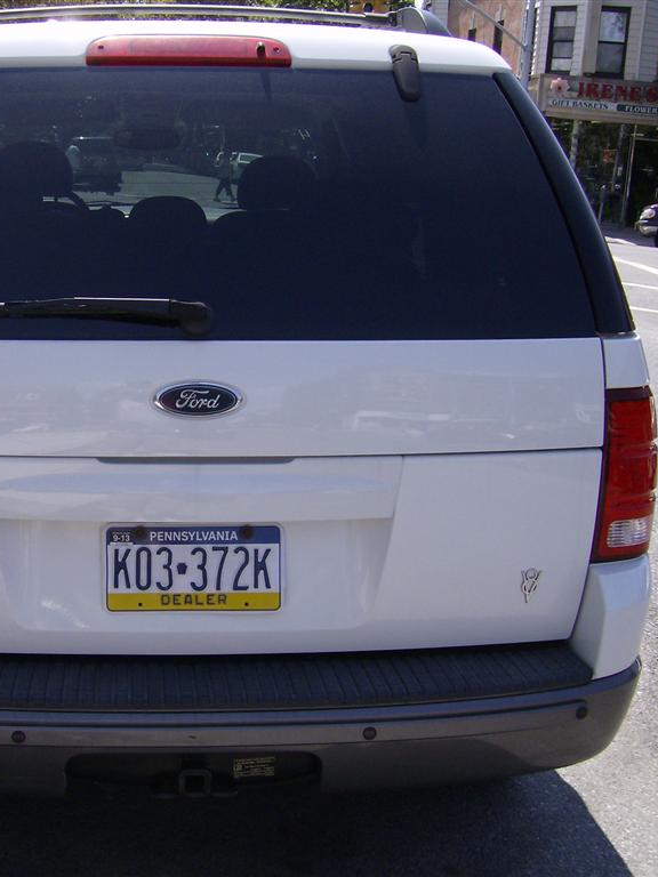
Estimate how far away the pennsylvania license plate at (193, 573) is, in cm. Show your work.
Edge pixels: (106, 569), (281, 568)
Actual span ≈ 29.4 cm
Span in the image = √((281 − 106)² + (569 − 568)²) = 175 px
Focal length ≈ 1220 px
Depth = focal length × actual span ÷ span in the image = 1220 × 29.4 ÷ 175 = 205.0 cm
